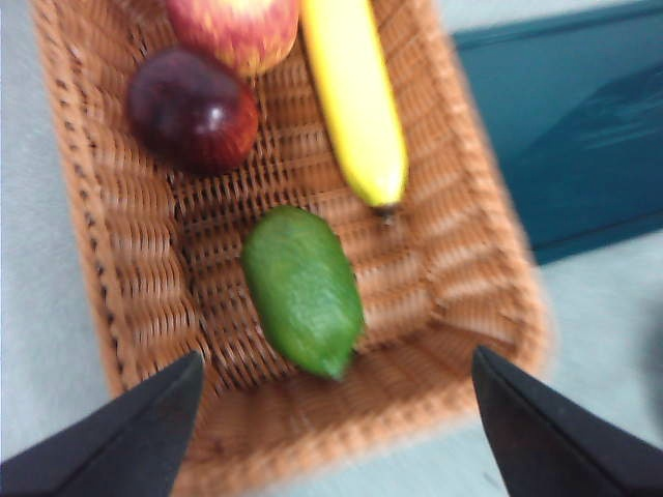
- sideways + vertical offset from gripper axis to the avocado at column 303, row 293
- Left: 18mm and down: 23mm.
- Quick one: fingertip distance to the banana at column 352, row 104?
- 168mm.
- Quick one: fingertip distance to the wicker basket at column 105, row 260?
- 134mm.
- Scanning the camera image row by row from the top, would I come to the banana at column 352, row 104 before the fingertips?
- Yes.
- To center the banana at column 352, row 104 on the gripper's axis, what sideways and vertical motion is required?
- Right: 6mm and up: 56mm.
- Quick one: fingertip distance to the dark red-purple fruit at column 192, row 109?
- 151mm.
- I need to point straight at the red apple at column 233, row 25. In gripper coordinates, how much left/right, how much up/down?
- Left: 53mm and up: 93mm.
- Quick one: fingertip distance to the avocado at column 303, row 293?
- 93mm.
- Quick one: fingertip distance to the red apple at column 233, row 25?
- 184mm.
